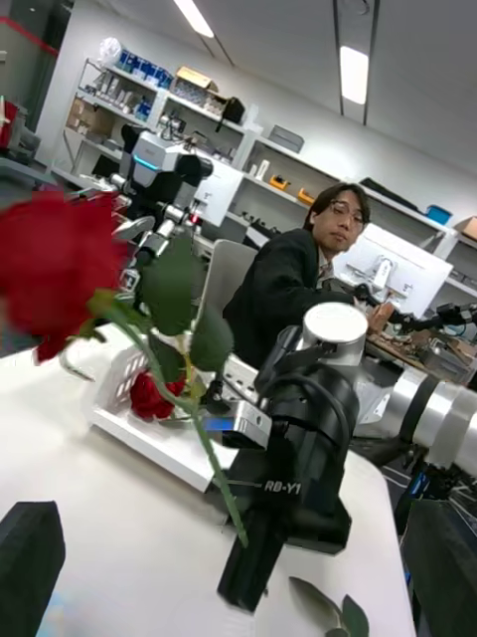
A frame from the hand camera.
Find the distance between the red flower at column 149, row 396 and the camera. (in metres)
Around 0.63 meters

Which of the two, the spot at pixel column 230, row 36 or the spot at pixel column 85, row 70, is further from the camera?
The spot at pixel column 85, row 70

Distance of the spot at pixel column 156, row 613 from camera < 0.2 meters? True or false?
False

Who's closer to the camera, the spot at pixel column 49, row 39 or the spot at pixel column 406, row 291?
The spot at pixel column 406, row 291

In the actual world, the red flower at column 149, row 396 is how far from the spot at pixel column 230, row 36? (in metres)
Around 5.11 meters

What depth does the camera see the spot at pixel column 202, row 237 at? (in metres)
Around 3.07 meters

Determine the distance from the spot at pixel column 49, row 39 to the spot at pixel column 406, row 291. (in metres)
Around 6.04 meters

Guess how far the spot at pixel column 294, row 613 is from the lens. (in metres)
Around 0.46 meters

